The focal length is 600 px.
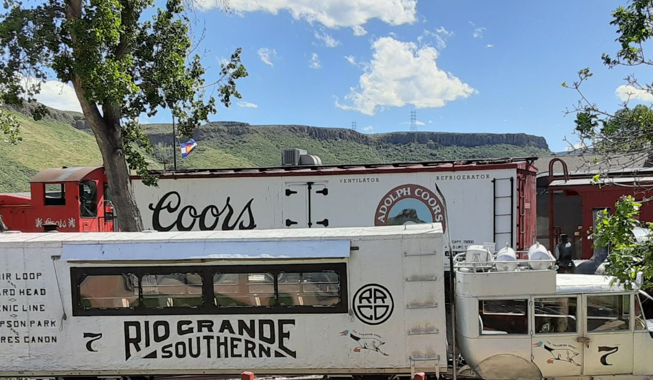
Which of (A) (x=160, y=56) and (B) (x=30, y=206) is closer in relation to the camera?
(A) (x=160, y=56)

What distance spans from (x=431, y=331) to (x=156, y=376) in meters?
4.24

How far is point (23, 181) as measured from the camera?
77.0 meters

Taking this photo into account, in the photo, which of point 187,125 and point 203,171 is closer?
point 187,125

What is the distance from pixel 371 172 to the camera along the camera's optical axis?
16490 mm

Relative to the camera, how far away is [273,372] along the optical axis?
8.84 metres

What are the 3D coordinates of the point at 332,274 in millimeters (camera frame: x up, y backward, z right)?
(-1227, -8666, 97)

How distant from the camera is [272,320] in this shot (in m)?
8.77

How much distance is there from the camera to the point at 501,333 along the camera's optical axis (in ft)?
27.3

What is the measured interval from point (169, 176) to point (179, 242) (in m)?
9.13

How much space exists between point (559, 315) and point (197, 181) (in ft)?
39.3

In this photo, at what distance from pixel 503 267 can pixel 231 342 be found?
409cm

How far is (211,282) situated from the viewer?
8.88 m

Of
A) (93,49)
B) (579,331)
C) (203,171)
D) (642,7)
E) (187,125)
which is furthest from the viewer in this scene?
(203,171)

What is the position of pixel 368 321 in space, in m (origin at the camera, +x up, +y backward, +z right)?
(-1.90, -8.58, 0.61)

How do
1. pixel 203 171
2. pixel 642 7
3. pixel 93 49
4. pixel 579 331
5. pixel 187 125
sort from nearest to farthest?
pixel 642 7 → pixel 579 331 → pixel 93 49 → pixel 187 125 → pixel 203 171

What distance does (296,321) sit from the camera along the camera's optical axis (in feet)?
28.6

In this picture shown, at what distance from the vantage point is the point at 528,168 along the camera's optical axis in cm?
1611

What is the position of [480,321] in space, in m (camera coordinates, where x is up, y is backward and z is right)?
(-1.87, -8.37, 2.18)

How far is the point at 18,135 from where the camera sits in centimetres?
1642

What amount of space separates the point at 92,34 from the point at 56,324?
585 cm

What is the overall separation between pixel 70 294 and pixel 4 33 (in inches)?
256

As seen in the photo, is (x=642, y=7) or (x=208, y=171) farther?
(x=208, y=171)
